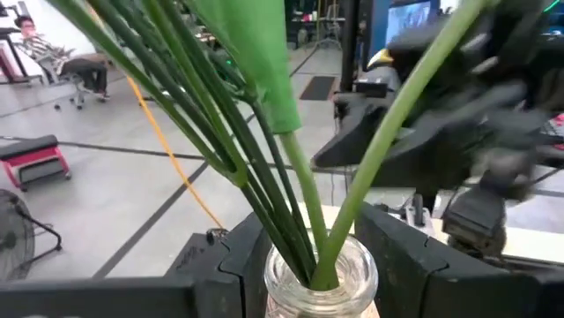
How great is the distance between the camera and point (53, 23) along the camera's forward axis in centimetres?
433.4

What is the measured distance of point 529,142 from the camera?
170 millimetres

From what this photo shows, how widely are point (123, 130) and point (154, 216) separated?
1896 millimetres

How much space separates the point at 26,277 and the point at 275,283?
7.163 ft

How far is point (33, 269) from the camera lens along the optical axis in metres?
1.648

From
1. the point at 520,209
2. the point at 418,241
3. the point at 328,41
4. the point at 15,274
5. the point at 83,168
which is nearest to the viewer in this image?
the point at 418,241

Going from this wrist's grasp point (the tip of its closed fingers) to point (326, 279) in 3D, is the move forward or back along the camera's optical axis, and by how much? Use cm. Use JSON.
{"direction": "back", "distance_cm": 2.4}

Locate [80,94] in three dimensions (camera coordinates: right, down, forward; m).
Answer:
(-3.152, -1.045, 4.371)

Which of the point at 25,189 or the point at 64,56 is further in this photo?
the point at 64,56

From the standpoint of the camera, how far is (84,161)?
110.34 inches

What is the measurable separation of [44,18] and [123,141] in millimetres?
2907

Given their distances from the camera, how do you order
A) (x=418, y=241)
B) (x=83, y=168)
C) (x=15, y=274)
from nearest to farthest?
(x=418, y=241), (x=15, y=274), (x=83, y=168)

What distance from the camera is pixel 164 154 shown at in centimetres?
288.6

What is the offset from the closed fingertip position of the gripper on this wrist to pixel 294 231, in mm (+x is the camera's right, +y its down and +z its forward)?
(-7, 2, -23)

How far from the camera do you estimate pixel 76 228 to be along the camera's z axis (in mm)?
1954

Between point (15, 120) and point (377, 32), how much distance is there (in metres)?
4.947

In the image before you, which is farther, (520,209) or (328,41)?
(328,41)

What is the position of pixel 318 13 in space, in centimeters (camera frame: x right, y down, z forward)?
(68.4, -295.8, 568.7)

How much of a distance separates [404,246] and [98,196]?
2693 millimetres

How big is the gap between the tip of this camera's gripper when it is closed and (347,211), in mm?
25

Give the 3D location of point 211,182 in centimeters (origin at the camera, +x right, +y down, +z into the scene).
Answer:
(-61.8, 17.4, 240.9)

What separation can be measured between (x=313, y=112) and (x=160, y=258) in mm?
2537

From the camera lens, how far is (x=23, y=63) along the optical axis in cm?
461.2

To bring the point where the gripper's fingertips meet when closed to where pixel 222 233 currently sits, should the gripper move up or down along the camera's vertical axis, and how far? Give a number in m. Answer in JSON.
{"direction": "down", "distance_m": 0.239}

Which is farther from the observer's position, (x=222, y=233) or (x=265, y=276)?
(x=222, y=233)

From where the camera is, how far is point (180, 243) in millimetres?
1792

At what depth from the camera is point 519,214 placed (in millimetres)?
1867
